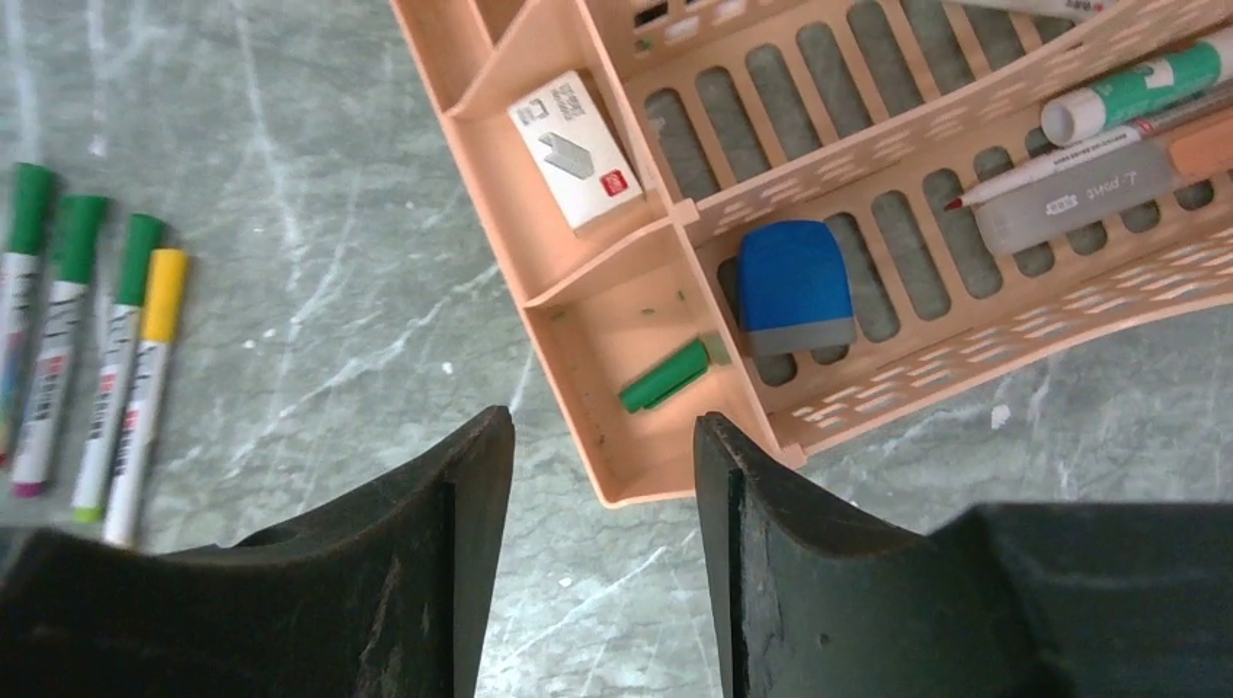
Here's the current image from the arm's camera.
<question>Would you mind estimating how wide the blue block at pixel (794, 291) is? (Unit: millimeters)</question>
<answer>43 millimetres</answer>
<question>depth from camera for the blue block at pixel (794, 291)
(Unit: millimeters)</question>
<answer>249 millimetres</answer>
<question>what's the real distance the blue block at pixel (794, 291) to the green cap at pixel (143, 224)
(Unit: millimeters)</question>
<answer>287 millimetres</answer>
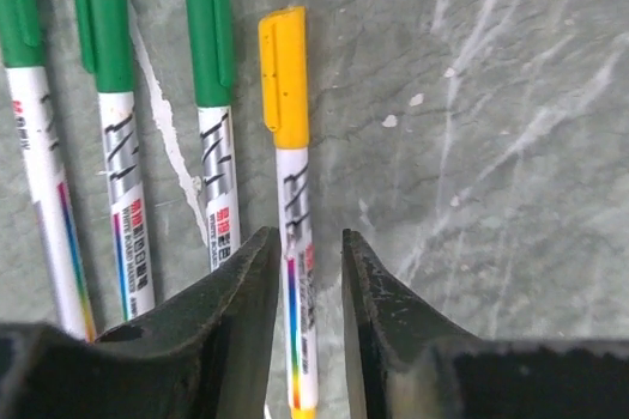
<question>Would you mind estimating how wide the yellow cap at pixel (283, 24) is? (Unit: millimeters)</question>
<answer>13 millimetres</answer>
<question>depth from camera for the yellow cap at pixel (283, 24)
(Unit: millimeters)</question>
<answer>146 millimetres</answer>
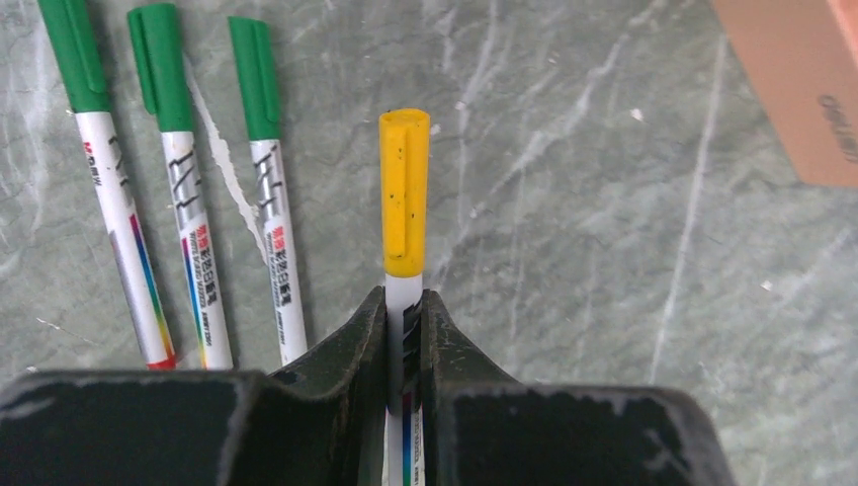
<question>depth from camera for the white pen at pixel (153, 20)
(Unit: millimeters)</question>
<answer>141 millimetres</answer>
